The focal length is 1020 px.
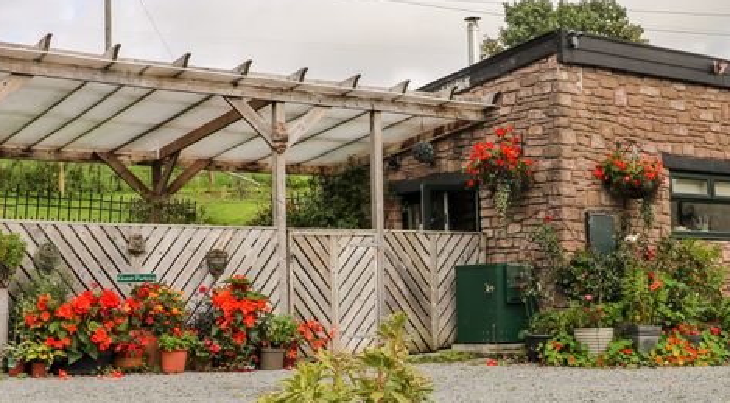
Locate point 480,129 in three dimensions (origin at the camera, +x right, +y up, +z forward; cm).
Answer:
(148, 92, 1296)

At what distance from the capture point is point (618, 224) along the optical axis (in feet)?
39.3

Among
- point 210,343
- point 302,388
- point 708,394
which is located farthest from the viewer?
point 210,343

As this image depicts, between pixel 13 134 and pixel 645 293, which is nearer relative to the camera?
pixel 645 293

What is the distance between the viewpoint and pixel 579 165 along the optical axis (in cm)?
1181

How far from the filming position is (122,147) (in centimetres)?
1475

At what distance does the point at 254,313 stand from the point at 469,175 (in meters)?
3.41

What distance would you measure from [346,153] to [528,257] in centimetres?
402

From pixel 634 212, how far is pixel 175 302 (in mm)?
5559

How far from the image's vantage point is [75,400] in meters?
7.74

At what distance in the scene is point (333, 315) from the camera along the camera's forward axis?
11735 millimetres

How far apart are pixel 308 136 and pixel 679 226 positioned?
198 inches

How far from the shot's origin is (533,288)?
1161 centimetres

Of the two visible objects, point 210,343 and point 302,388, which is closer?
point 302,388

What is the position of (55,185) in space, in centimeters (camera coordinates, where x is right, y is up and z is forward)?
(-576, 28, 1966)

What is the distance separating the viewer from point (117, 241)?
10.7m

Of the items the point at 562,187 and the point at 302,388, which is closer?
the point at 302,388

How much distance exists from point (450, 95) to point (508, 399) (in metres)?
6.19

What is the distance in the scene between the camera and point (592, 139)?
39.4ft

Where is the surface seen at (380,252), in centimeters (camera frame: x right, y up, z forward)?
(19, -60, 1195)

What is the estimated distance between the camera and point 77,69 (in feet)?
34.1

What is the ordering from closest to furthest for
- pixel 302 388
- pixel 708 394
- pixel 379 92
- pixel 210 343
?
pixel 302 388 → pixel 708 394 → pixel 210 343 → pixel 379 92

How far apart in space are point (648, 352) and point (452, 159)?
4.02m
